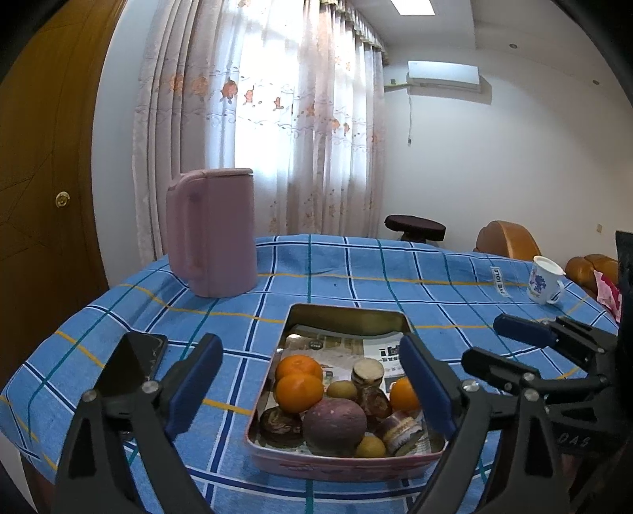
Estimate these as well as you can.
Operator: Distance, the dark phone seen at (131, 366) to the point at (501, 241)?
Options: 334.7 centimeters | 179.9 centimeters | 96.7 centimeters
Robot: 179.9 centimeters
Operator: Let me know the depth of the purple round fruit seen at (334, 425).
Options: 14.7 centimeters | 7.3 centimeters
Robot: 14.7 centimeters
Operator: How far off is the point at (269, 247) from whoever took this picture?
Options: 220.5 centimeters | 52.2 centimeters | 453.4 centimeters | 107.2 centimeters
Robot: 52.2 centimeters
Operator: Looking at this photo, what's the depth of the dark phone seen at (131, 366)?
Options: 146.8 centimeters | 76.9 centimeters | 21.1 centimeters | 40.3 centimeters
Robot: 21.1 centimeters
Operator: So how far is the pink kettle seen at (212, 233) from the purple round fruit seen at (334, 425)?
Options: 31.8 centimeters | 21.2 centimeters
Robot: 31.8 centimeters
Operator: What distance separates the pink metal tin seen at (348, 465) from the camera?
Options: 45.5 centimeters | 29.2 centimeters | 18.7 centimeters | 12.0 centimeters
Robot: 12.0 centimeters
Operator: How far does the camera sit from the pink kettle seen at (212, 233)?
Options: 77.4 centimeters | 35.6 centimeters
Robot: 35.6 centimeters
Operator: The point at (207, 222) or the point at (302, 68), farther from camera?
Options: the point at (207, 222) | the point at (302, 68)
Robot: the point at (302, 68)
